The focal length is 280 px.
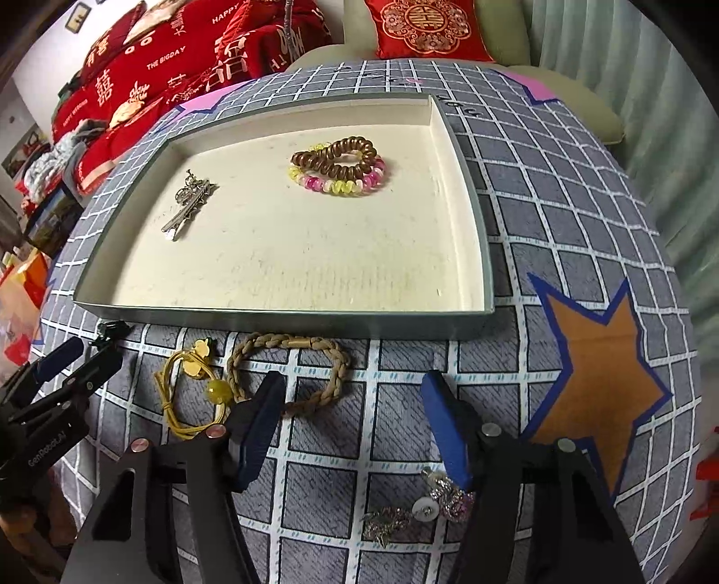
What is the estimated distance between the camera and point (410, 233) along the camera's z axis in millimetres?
159

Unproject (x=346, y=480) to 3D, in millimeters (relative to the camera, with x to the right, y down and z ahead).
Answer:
(-2, 80, 109)

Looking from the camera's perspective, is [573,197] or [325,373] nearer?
[325,373]

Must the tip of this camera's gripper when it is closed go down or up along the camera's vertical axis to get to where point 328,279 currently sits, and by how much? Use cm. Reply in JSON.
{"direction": "up", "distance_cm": 5.1}

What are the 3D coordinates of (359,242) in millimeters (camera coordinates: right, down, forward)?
(4, -38, 159)

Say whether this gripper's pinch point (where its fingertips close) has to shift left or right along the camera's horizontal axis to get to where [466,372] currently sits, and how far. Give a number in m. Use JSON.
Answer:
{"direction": "right", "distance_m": 0.054}

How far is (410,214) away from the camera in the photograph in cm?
16.4

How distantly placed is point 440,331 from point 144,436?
18.6 cm

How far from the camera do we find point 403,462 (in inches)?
4.33

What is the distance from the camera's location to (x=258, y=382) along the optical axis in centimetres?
13.3

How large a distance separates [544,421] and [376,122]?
26.5 cm

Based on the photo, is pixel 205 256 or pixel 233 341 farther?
pixel 205 256

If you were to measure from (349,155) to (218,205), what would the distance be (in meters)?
0.111

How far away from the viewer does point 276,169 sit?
0.200 m

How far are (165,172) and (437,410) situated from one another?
33.4 cm

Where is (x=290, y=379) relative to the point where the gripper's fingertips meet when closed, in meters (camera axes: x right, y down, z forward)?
(-0.032, 0.000, 0.003)

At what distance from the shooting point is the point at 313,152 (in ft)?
0.612

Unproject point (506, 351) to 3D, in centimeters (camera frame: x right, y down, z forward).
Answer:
(7.9, 2.3, 12.4)

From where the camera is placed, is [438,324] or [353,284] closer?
[438,324]

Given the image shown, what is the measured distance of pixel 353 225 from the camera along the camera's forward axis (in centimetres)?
16.5

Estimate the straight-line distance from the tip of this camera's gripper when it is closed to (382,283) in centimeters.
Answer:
5.4

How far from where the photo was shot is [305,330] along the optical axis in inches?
5.02

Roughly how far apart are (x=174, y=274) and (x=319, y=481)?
165 mm

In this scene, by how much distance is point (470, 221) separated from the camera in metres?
0.128

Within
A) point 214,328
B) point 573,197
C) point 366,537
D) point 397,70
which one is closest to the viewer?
point 366,537

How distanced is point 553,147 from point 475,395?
10.81 inches

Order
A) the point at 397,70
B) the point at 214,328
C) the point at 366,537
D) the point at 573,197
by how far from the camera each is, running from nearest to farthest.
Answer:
the point at 366,537, the point at 214,328, the point at 573,197, the point at 397,70
